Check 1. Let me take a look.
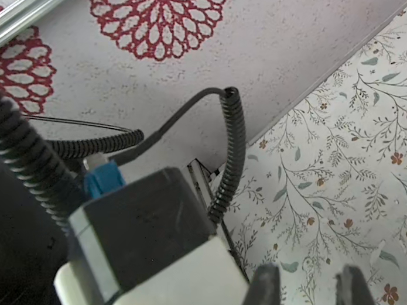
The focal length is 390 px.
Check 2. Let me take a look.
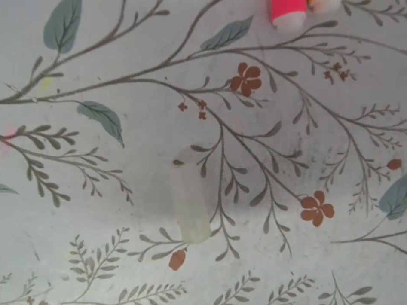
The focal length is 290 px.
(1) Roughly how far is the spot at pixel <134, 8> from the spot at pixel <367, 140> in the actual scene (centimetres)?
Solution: 13.7 cm.
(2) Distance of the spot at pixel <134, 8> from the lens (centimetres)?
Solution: 13.7 cm.
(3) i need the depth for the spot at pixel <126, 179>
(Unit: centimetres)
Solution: 14.3 cm.
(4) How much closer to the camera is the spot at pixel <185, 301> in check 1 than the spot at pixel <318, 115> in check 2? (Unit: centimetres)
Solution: 4.8 cm.
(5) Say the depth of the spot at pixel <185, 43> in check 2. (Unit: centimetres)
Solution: 14.2 cm.
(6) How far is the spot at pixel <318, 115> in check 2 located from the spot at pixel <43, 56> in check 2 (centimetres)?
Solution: 13.9 cm.
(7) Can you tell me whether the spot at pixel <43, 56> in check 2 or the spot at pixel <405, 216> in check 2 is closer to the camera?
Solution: The spot at pixel <43, 56> in check 2.
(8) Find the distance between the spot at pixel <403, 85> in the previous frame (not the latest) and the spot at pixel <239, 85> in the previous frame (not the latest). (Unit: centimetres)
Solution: 30.4 cm.
